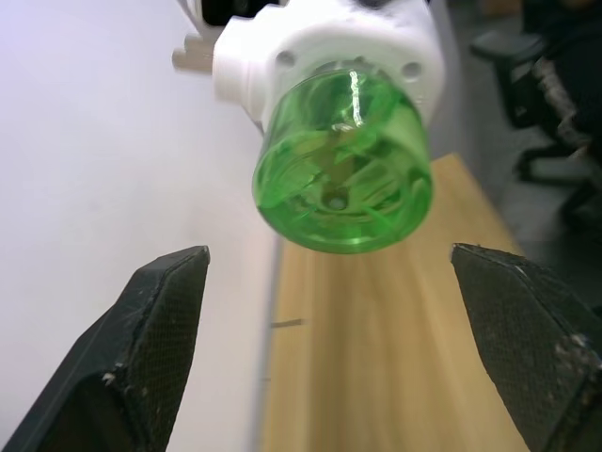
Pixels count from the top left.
### From the camera, how far is point (340, 361)?
The camera depth at point (340, 361) is 41.7 cm.

### Checking: how far is point (352, 351) from my camera right now?
Along the camera's viewing axis, point (352, 351) is 42.0 cm out.

### Compare point (523, 44) with point (518, 395): which one is closer to the camera?
Between point (523, 44) and point (518, 395), the one closer to the camera is point (518, 395).

### Point (133, 400): less than 10 cm from camera? Return a boolean.
true

### Give me the range from the camera to point (101, 372).
In camera coordinates, point (101, 372) has a depth of 5.6 cm.

### camera to point (493, 355) distance pls
Along the camera's viewing axis, point (493, 355) is 8.1 cm out.

